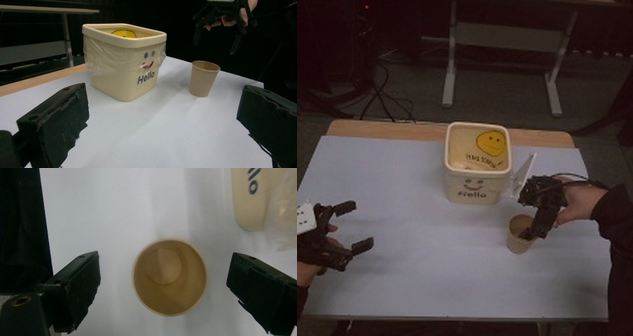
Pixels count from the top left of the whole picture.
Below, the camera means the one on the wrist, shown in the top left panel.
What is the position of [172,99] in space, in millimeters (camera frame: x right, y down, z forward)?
(61, 39, 385)

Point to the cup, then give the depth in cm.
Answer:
(204,79), 37.6 cm

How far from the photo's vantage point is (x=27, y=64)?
1951mm

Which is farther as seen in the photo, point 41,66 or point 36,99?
point 41,66

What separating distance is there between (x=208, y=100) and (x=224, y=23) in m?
0.194

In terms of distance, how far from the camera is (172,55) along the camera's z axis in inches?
31.73

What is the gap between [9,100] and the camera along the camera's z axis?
31.8 cm

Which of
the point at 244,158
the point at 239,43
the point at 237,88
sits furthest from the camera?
the point at 237,88

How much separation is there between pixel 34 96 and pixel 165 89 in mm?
316

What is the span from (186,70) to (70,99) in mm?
538

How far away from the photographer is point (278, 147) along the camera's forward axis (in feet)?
0.209

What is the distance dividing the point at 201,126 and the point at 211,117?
0.158ft

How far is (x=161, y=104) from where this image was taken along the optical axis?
36.1 centimetres

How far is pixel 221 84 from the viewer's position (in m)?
0.498

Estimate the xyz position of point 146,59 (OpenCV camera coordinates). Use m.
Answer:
(-0.004, -0.054, 0.340)

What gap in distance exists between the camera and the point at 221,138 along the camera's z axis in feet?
0.922

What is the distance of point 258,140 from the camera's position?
74 millimetres
